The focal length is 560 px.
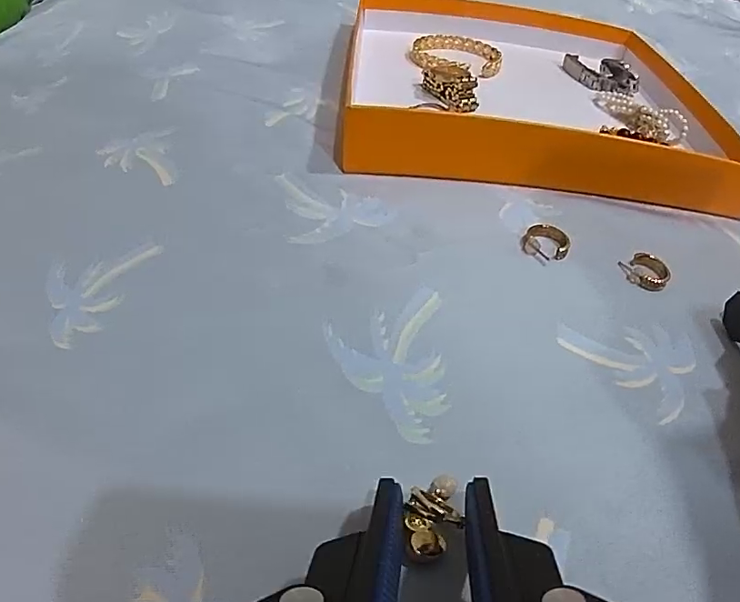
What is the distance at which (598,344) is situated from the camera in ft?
0.561

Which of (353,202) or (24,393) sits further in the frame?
(353,202)

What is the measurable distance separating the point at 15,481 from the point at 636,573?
0.165 m

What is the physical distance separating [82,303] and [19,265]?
0.042 m

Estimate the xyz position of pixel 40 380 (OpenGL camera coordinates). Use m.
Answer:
(-0.101, -0.022, -0.148)

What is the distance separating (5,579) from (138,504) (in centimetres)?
4.3

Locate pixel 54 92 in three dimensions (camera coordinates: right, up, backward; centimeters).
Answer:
(-19.9, 13.2, -29.3)

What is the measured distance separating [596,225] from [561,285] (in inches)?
1.84

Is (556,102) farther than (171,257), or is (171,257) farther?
(556,102)

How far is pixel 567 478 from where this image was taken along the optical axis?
0.443 feet

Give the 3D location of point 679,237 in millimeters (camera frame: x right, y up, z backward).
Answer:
(135, 30, -219)

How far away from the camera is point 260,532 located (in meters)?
0.122

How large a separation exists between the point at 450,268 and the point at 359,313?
38 millimetres

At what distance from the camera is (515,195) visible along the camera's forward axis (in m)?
0.227

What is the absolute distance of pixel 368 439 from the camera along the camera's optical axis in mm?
142

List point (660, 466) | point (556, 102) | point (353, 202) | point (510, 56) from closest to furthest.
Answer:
point (660, 466) < point (353, 202) < point (556, 102) < point (510, 56)

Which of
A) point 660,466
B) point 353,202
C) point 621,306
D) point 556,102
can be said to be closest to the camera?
point 660,466

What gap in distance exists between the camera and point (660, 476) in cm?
13.6

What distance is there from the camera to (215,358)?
0.158 meters

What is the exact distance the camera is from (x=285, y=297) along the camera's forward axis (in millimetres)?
177

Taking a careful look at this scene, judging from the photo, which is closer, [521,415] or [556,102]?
[521,415]

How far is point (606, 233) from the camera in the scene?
0.214 meters

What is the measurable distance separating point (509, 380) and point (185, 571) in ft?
0.337
